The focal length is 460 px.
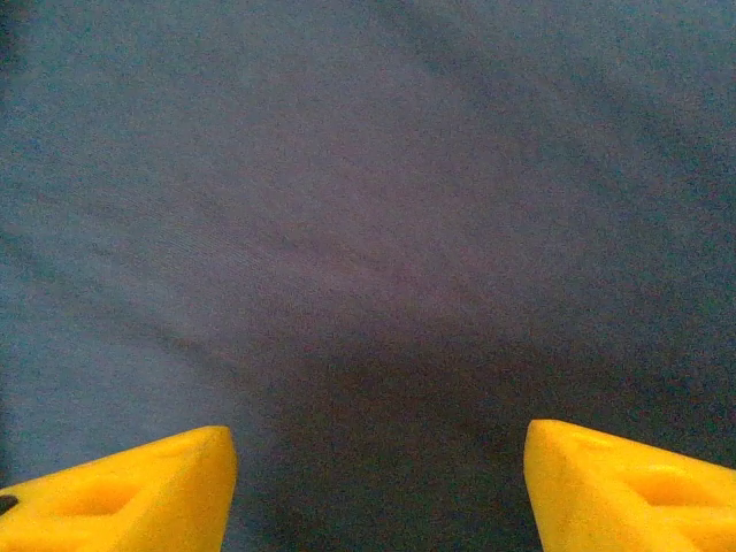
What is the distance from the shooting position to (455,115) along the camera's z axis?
0.134 meters

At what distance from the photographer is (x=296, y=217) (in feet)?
0.438

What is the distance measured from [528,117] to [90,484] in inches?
5.24

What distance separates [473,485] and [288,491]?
0.047m

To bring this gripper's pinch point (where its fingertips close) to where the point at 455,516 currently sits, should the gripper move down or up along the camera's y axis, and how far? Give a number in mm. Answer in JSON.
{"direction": "down", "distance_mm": 22}

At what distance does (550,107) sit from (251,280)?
0.099 meters

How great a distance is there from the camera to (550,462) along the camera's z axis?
80mm

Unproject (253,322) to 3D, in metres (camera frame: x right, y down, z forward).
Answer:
(-0.032, 0.012, 0.128)

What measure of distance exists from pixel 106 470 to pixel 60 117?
0.449ft

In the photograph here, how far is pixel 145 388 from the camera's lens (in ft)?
0.416

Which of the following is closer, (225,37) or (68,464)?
(68,464)

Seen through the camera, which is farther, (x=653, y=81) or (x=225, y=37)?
(x=225, y=37)

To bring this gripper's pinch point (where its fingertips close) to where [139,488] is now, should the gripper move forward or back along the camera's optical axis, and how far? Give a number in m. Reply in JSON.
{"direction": "back", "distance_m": 0.025}

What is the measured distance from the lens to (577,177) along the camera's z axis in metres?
0.124

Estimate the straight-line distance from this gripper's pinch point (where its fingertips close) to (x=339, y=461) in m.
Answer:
0.027

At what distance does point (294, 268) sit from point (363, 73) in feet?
0.216

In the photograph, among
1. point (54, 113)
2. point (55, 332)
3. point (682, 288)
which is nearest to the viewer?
point (682, 288)

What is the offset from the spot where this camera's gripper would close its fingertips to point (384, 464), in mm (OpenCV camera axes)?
(2, 12, 21)

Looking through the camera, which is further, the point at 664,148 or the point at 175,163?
the point at 175,163

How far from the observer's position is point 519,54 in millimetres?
135

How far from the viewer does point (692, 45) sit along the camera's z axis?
0.127 meters

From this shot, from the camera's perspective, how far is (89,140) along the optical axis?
15.2 centimetres

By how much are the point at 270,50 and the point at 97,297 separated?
96 mm

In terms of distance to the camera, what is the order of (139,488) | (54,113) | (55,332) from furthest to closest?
1. (54,113)
2. (55,332)
3. (139,488)

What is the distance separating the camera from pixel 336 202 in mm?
133

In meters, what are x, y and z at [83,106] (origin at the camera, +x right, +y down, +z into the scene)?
(-0.098, -0.060, 0.156)

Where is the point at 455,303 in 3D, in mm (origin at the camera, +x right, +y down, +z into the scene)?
(23, 6, 121)
